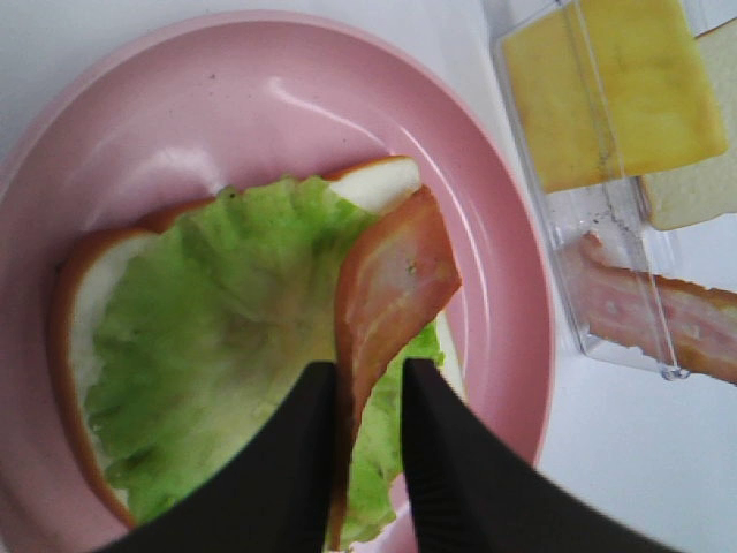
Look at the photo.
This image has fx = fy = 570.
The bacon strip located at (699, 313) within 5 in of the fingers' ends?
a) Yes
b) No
b

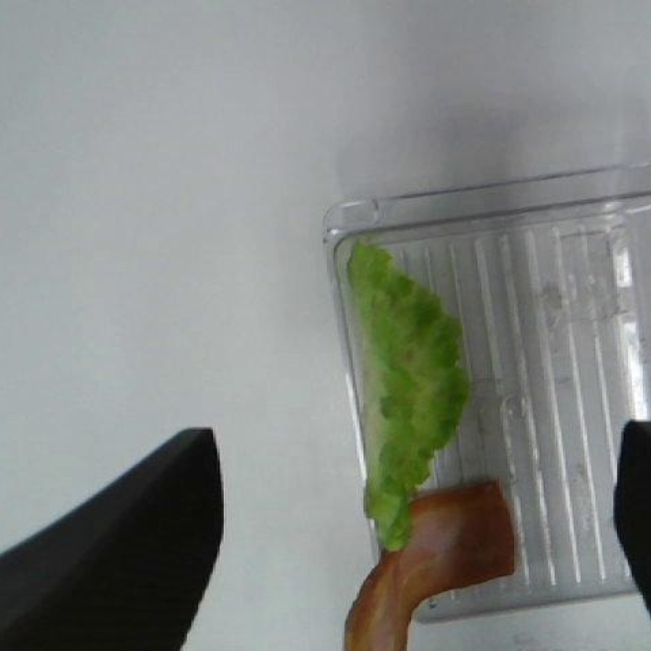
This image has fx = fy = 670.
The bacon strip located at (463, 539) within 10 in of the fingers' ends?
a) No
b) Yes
b

